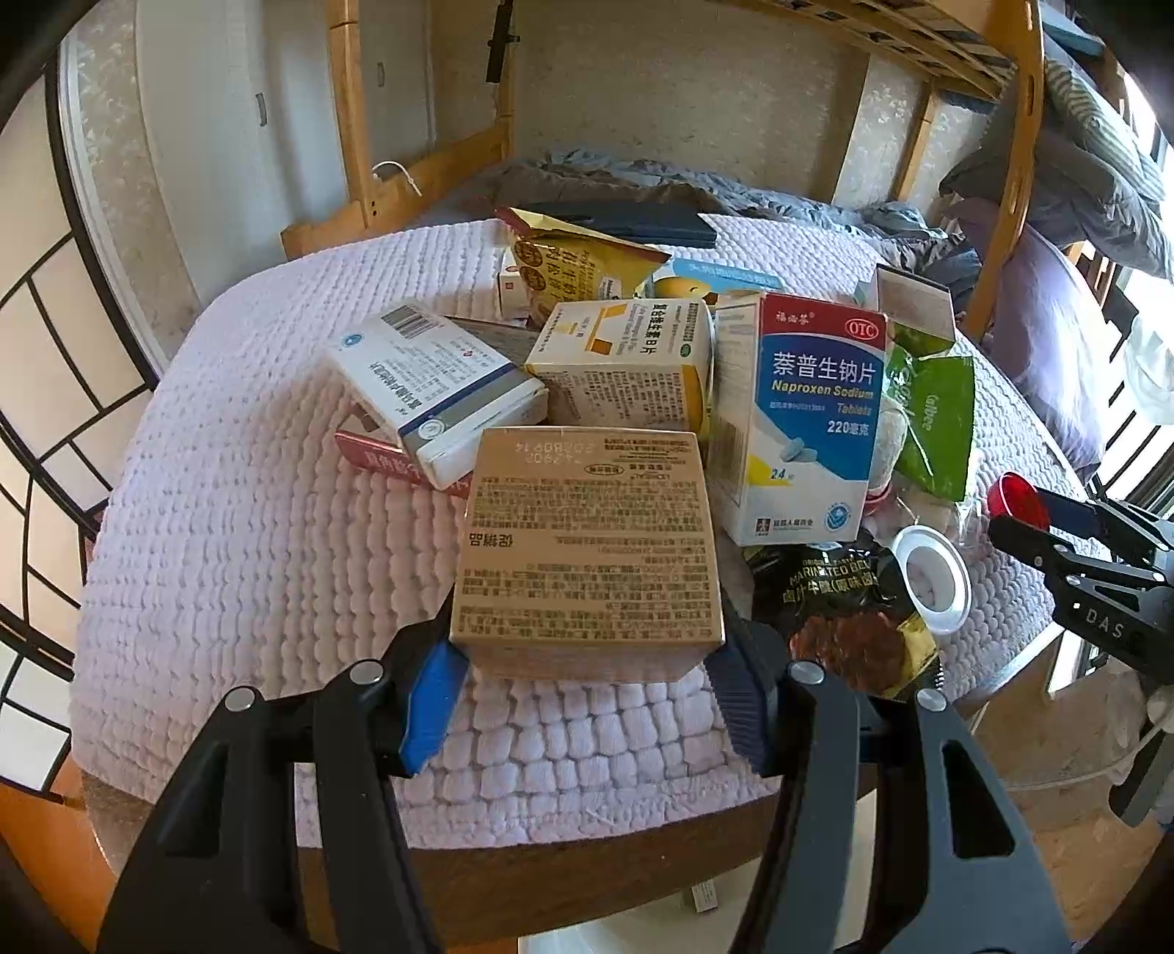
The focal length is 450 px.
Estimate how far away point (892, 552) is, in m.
0.136
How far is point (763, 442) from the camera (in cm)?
11.9
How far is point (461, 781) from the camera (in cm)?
10.7
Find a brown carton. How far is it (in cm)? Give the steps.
Pixel: (588, 558)
Edge pixels: (461, 550), (715, 558)
Span in pixels = sqrt((715 - 461)^2 + (558 - 550)^2) = 254 px
True span: about 5.4 cm
Distance = focal length * true span / span in pixels = 450 * 5.4 / 254 = 9.6 cm
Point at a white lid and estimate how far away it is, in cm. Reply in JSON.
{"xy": [935, 574], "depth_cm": 14.3}
